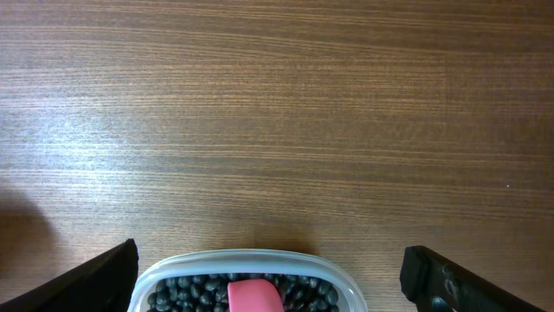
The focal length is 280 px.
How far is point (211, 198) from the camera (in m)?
0.250
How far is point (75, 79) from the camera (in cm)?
25.4
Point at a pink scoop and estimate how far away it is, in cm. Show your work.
Pixel: (254, 295)
Endpoints: (228, 295), (280, 295)
Span in pixels = 280 − 228 = 52 px
Real span ≈ 3.6 cm
Depth = focal length × real span / span in pixels = 280 × 3.6 / 52 = 19.4 cm
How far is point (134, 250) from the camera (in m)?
0.094
